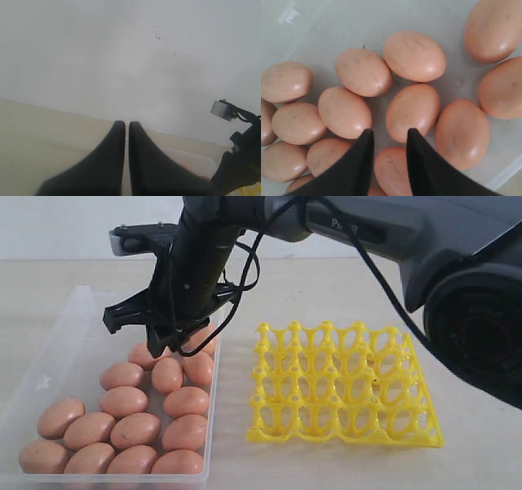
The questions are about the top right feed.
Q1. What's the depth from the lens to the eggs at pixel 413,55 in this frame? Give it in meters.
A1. 0.163 m

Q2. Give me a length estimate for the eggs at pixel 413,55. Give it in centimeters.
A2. 5.8 cm

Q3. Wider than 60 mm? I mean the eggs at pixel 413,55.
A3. No

